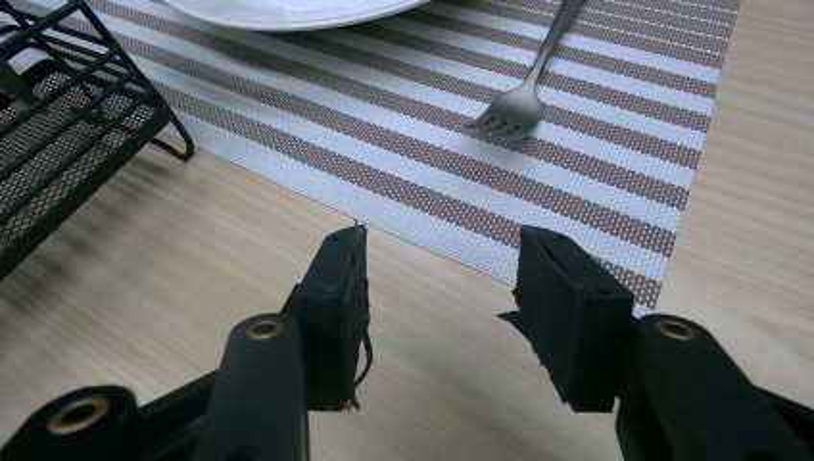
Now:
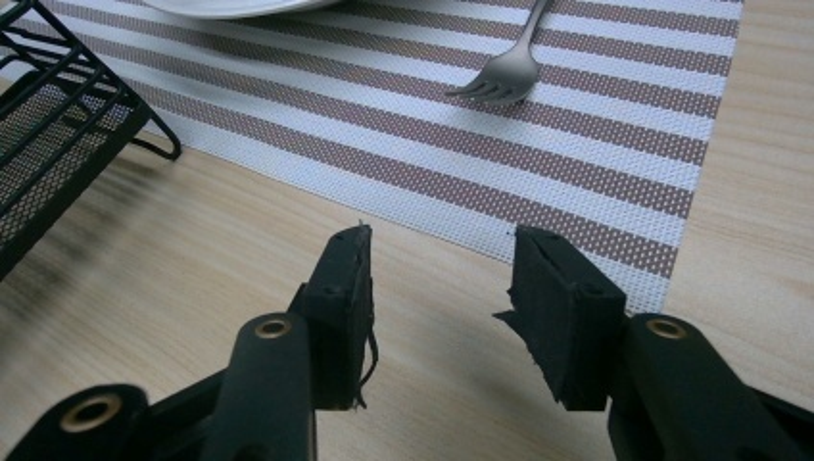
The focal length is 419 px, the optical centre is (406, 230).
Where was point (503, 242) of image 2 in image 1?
[508, 267]
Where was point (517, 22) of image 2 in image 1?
[524, 62]
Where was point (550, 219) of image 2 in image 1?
hidden
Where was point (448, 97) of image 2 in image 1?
[461, 127]
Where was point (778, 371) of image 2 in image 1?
hidden
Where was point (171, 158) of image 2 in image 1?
[183, 158]
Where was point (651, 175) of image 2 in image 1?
[640, 216]
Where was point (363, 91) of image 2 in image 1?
[378, 112]
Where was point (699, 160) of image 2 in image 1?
[681, 205]
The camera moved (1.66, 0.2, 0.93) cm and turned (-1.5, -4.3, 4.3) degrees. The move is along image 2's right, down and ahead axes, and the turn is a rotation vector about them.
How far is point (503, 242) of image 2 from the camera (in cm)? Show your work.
Match in image 1: (508, 267)
Lens distortion: small
Without the rotation = (508, 267) rotated by (1.5, 4.3, -4.3) degrees = (544, 248)
Parallax in x = 544 - 503 = 41 px
Pixels from centre = 544 - 406 = 138 px
Depth = (focal length * move right - pixels from centre * move ahead) / parallax = (419 * 1.66 - 138 * 0.93) / 41 = (695.54 - 128.34) / 41 = 567.2 / 41 = 13.8 cm
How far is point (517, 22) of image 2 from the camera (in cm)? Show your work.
Match in image 1: (524, 62)
Lens distortion: small
Without the rotation = (524, 62) rotated by (1.5, 4.3, -4.3) degrees = (546, 35)
Parallax in x = 546 - 517 = 29 px
Pixels from centre = 546 - 406 = 140 px
Depth = (focal length * move right - pixels from centre * move ahead) / parallax = (419 * 1.66 - 140 * 0.93) / 29 = (695.54 - 130.2) / 29 = 565.34 / 29 = 19.5 cm
